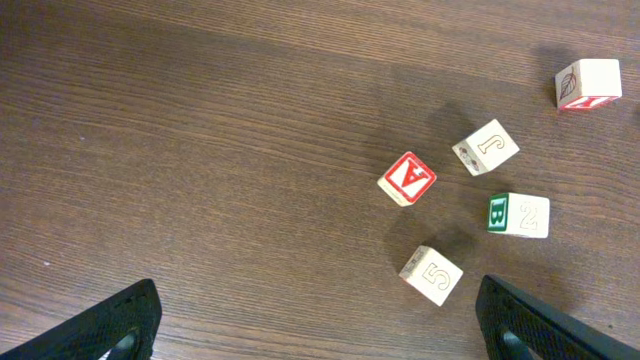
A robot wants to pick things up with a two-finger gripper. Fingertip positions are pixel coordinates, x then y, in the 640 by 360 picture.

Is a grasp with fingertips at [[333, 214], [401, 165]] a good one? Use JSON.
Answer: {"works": false, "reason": "finger_hits_object"}

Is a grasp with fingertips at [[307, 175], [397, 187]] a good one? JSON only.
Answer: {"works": false, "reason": "finger_hits_object"}

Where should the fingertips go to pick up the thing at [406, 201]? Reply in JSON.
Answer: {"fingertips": [[380, 204], [424, 160]]}

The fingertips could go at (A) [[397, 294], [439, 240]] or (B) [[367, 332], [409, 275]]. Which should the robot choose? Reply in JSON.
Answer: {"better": "A", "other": "finger_hits_object"}

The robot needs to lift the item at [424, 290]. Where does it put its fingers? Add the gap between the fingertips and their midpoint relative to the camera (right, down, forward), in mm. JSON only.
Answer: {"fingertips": [[397, 251], [452, 293]], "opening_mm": 53, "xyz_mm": [82, 72, 256]}

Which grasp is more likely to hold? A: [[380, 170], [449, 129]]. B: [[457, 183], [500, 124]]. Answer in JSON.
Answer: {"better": "B", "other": "misses"}

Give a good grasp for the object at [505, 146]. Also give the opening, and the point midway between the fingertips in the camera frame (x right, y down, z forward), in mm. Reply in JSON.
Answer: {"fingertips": [[437, 165], [510, 128]], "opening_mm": 71, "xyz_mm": [128, -29, 270]}

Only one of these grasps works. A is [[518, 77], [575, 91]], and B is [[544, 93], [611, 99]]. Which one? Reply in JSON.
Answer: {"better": "B", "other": "finger_hits_object"}

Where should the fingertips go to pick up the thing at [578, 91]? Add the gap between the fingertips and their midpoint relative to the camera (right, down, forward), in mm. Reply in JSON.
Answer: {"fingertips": [[543, 66], [608, 120]], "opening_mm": 71, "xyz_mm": [220, -76, 277]}

